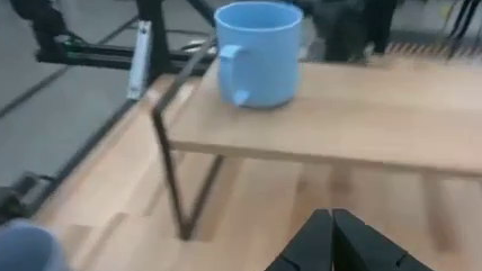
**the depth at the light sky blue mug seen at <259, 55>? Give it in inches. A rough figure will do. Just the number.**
13

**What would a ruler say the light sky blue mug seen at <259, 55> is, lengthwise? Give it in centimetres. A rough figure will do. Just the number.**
11

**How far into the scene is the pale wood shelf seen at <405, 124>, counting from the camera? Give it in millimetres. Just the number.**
375

